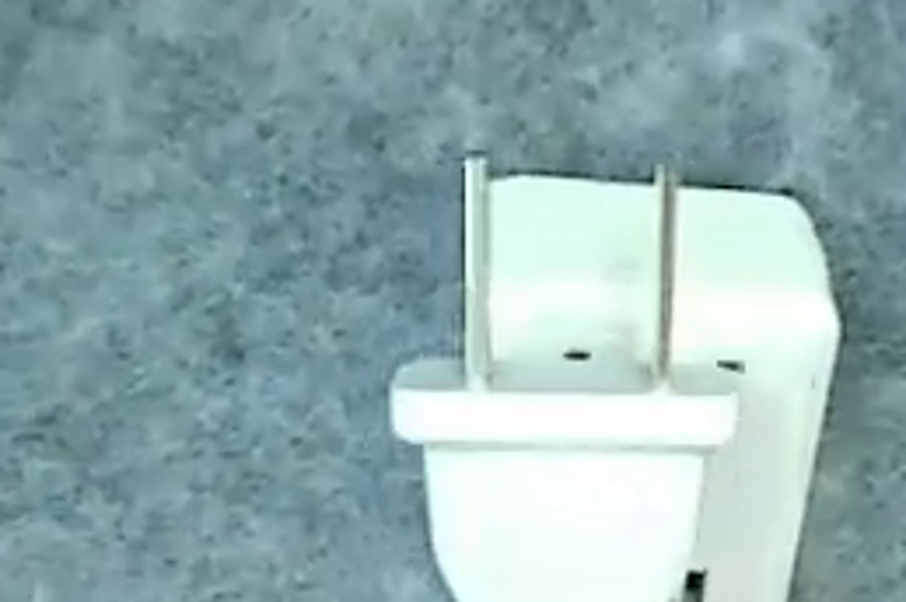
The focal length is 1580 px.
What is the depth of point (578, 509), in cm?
12.1
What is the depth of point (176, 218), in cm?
14.0
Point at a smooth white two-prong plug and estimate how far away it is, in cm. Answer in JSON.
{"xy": [564, 463], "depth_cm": 11.9}
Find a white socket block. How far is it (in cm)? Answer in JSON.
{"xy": [571, 243], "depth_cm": 12.5}
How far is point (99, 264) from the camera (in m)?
0.143
